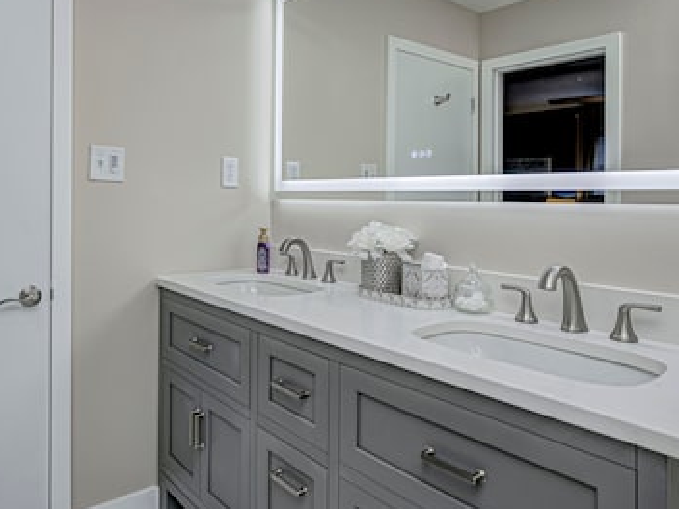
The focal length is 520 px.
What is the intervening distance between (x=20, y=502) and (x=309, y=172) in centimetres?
160

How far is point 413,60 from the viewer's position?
1885 mm

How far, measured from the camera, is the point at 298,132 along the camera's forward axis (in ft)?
7.48

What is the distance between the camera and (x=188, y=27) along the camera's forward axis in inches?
77.4

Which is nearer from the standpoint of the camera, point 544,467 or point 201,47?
point 544,467

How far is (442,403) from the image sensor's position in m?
1.10

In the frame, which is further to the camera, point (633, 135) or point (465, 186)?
point (465, 186)

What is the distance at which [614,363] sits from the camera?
1.33m

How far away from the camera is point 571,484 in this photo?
0.95 meters

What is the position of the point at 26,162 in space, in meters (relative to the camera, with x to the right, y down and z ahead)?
(-1.03, -0.30, 1.56)

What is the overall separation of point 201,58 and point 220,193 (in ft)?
1.86

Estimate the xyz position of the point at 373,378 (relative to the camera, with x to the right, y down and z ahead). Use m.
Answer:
(0.06, 0.27, 1.22)

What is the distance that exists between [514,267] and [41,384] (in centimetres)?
155

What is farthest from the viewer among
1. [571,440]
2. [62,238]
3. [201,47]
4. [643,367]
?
[201,47]

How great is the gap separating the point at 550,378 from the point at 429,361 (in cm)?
21

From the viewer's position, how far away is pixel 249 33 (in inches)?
87.1

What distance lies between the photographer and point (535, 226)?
1.57m

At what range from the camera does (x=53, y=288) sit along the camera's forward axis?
168cm

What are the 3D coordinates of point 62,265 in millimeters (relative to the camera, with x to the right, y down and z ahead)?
(-961, 39, 1694)

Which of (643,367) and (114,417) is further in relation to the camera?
(114,417)

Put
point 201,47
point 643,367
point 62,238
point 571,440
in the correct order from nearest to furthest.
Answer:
point 571,440, point 643,367, point 62,238, point 201,47

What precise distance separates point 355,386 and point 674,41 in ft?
3.58

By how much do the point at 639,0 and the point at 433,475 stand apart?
3.99 ft
